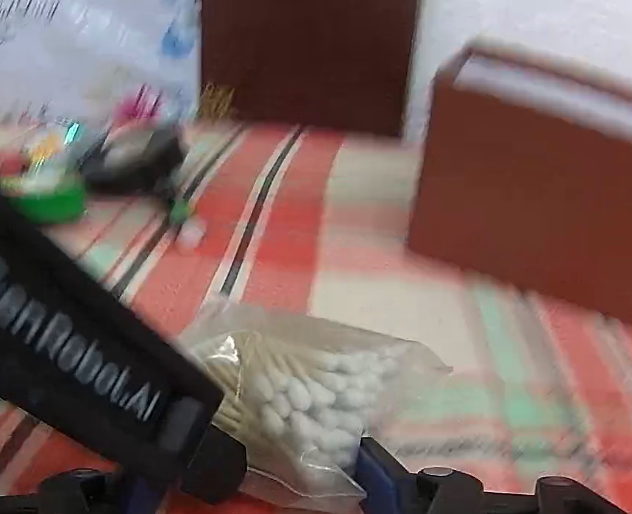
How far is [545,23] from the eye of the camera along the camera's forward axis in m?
0.491

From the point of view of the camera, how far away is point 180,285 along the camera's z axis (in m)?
0.260

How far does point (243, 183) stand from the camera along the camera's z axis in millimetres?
383

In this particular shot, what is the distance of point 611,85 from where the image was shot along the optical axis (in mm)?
371

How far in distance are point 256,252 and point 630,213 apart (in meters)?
0.200

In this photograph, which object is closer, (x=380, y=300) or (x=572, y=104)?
(x=380, y=300)

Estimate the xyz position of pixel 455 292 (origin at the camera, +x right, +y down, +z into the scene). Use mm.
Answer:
(73, 18, 279)

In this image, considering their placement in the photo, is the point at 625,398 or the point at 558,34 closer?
the point at 625,398

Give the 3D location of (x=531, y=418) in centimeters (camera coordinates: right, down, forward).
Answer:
(8.6, 6.1, 19.7)

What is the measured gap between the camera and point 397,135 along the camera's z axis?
530 mm

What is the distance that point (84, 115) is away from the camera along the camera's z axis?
54.2 centimetres

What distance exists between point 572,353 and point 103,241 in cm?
25.7

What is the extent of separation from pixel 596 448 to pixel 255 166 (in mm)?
312

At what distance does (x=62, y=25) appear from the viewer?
0.499 m

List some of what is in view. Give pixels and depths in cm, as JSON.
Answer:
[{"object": "brown chair", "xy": [313, 14], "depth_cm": 48.7}]

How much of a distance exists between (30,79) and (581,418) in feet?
1.959

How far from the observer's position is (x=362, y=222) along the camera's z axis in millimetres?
342

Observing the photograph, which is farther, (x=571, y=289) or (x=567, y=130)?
(x=571, y=289)
